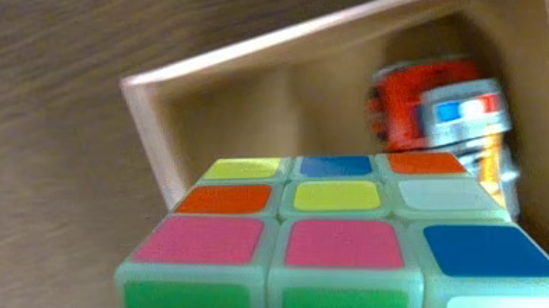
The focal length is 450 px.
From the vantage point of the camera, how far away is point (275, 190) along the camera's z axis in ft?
0.27

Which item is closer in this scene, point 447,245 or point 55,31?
point 447,245

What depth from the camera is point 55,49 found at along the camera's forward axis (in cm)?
27.3

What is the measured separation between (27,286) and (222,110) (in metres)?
0.15

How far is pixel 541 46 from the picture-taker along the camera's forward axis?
0.20 meters

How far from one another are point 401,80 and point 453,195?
175 millimetres

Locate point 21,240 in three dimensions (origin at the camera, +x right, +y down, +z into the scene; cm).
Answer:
(-14.0, 4.9, 27.4)

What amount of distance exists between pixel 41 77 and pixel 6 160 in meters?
0.05

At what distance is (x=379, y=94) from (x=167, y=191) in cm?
13.6

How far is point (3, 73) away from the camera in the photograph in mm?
272

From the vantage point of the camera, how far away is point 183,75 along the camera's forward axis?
182 mm

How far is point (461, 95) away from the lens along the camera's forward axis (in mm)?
212

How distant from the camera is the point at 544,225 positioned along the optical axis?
0.25m

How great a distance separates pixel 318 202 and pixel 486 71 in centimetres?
22.3

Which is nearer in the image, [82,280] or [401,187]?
[401,187]

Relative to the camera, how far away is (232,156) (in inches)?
10.94

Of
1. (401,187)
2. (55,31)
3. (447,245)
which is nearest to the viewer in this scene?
(447,245)

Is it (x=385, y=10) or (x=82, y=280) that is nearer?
(x=385, y=10)

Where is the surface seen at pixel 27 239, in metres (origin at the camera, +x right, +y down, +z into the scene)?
(-0.137, 0.049, 0.275)

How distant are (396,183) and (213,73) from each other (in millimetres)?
140

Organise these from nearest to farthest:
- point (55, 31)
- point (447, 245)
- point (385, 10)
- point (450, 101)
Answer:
1. point (447, 245)
2. point (385, 10)
3. point (450, 101)
4. point (55, 31)

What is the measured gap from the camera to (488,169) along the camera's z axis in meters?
0.21

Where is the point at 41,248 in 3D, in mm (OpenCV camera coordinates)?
(-131, 54, 275)
